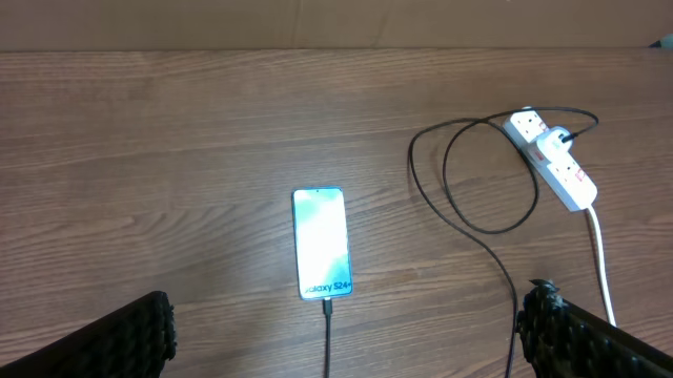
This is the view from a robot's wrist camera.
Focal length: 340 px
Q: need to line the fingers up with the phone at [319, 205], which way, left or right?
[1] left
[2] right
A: [1]
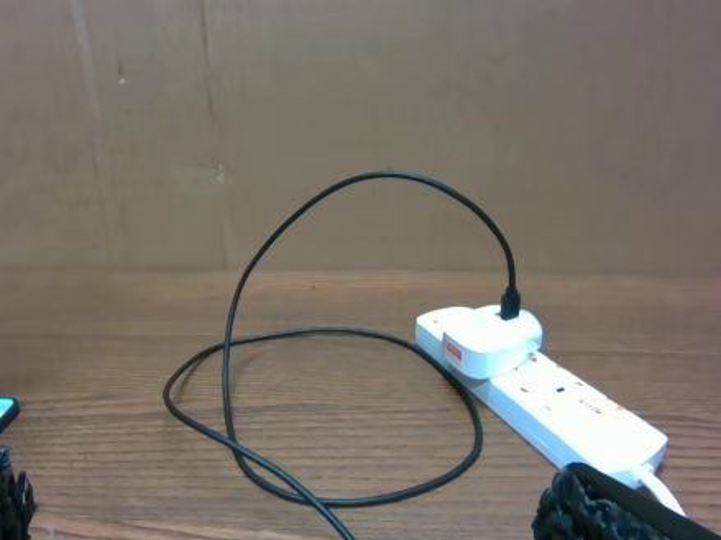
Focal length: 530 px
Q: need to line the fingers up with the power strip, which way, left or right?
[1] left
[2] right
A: [2]
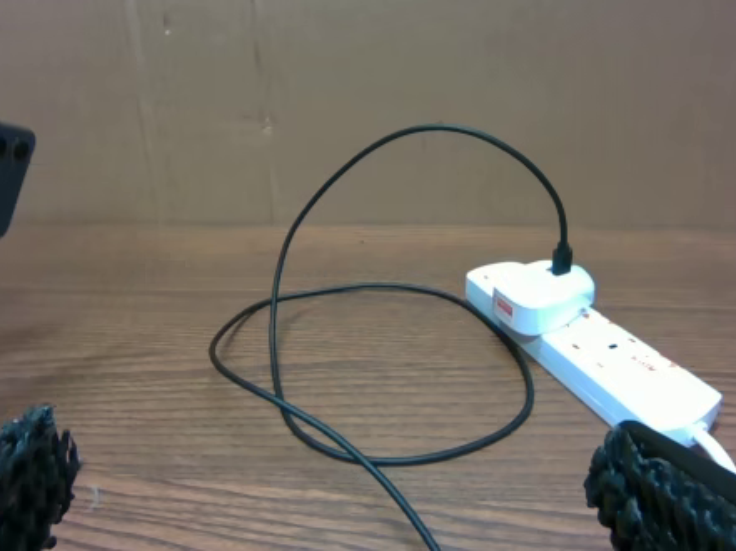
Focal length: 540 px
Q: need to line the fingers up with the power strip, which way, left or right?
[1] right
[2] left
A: [1]
